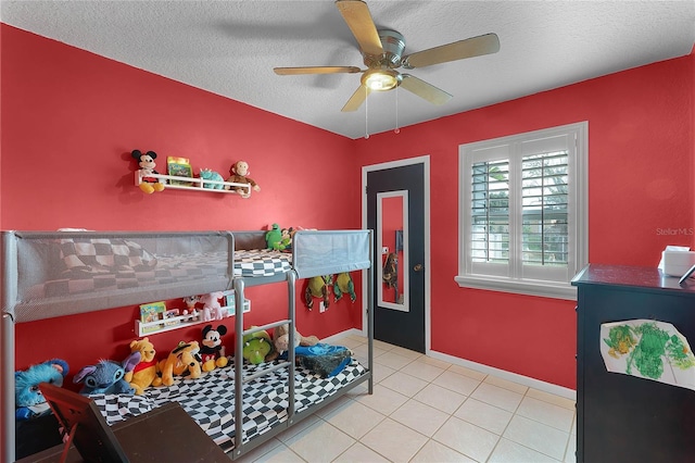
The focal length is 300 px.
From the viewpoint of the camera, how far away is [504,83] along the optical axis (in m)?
2.39

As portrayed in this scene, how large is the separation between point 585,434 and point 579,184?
1927 millimetres

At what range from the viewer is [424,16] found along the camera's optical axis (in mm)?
1628

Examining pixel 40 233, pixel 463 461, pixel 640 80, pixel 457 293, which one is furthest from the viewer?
pixel 457 293

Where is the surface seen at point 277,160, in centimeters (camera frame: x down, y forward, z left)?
(-74, 311, 73)

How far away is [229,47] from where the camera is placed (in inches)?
75.5

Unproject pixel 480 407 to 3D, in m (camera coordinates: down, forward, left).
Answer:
(1.39, 2.36, -1.05)

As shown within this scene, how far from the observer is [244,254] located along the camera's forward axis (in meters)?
2.25

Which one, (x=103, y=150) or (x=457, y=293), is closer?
(x=103, y=150)

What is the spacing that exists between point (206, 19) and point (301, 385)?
2.45 metres

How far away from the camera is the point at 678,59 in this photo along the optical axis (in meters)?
2.02

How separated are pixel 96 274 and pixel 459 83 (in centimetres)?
265

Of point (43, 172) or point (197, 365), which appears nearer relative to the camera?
point (43, 172)

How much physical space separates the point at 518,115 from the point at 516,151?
32 cm

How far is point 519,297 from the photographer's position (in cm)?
269

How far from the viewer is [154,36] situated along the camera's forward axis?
1.83m

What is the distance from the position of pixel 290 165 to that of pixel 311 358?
6.37ft

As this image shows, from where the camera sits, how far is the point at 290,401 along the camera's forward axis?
1.98 meters

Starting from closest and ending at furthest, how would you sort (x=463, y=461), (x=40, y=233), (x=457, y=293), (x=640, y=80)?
(x=40, y=233)
(x=463, y=461)
(x=640, y=80)
(x=457, y=293)

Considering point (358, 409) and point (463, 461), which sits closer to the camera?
point (463, 461)

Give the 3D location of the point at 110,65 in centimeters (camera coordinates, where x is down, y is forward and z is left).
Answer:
(-114, 206, 164)

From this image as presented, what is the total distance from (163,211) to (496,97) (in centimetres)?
296

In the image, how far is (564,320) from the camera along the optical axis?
2.47 meters
